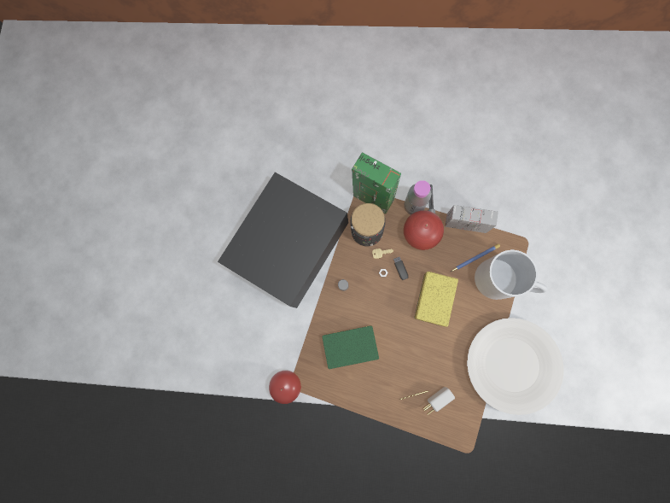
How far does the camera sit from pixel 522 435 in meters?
1.42

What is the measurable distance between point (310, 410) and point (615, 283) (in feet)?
3.38

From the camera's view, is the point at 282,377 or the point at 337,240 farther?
the point at 337,240

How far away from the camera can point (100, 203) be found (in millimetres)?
944

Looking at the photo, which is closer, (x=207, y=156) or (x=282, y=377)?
(x=282, y=377)

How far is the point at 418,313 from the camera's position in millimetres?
824

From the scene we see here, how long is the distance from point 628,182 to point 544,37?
37.5 centimetres

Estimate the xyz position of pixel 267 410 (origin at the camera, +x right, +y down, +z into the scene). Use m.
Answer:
(-0.239, 0.563, 1.479)

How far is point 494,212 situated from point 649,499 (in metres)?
1.25

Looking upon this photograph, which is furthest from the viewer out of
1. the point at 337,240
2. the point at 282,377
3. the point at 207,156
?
the point at 207,156

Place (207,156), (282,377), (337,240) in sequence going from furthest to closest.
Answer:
(207,156), (337,240), (282,377)

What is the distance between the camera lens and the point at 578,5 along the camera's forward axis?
877 millimetres

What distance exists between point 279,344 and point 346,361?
14.7 centimetres

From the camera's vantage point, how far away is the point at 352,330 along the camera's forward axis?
32.77 inches

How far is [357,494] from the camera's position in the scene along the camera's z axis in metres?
1.42

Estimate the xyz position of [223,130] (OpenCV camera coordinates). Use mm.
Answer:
(-257, -279, 957)

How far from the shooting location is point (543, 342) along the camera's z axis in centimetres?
82.2

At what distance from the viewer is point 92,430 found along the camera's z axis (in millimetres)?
1504

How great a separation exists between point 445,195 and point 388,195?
0.19m

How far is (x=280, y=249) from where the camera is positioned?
812 mm

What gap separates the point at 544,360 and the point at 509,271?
0.604ft

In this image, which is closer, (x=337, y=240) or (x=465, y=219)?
(x=465, y=219)

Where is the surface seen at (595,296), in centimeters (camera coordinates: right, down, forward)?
(52.6, 9.1, 84.4)
